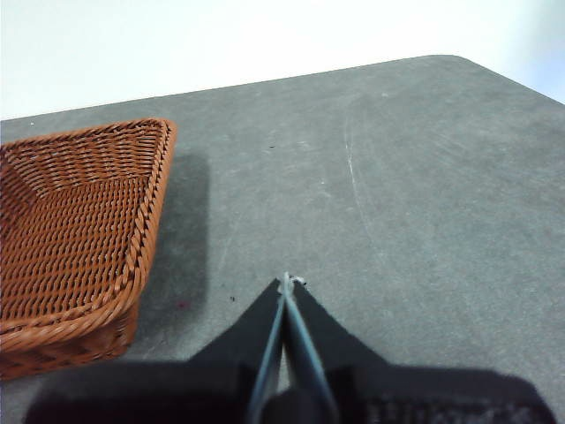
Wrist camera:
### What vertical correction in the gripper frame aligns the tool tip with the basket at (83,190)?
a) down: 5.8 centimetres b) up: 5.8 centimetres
a

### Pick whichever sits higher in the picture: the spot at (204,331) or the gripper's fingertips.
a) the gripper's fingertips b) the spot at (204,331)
a

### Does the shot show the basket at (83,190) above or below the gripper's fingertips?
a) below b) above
b

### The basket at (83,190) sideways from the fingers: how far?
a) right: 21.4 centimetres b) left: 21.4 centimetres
b

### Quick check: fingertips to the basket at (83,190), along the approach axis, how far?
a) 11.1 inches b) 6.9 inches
a

